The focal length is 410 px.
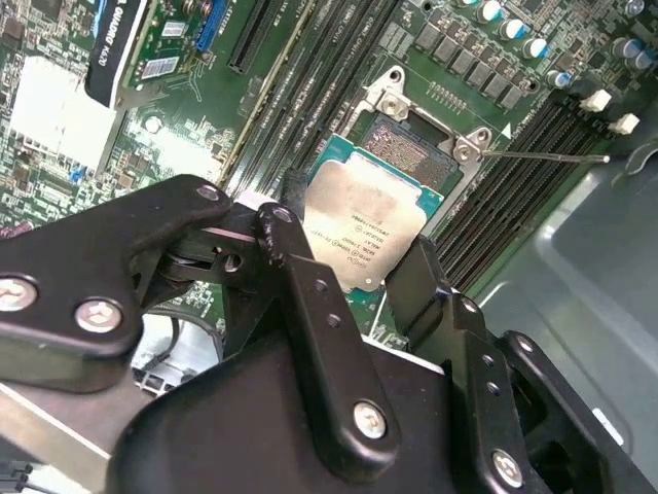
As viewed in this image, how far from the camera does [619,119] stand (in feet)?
0.64

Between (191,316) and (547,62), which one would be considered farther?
(191,316)

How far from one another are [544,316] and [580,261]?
0.108 ft

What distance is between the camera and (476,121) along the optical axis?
0.692 feet

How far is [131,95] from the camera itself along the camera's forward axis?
0.15 metres

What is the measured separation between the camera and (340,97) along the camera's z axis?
20.3 cm

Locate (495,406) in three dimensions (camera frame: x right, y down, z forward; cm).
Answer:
(3.3, 3.2, 8.0)

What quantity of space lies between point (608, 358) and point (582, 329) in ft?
0.06

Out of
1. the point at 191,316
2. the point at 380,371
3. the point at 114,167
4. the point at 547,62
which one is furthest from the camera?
the point at 191,316

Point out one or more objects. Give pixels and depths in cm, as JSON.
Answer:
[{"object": "cpu", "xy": [372, 227], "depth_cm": 14.3}]

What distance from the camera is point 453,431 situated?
7.6 cm

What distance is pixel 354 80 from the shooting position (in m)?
0.20

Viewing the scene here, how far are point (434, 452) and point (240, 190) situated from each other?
17.9cm

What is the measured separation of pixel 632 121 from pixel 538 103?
0.04m

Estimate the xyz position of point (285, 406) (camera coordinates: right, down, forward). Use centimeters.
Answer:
(-0.7, 2.6, 6.5)

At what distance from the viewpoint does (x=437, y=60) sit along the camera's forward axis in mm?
197

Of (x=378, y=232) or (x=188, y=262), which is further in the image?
(x=378, y=232)

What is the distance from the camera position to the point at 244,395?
6.3cm
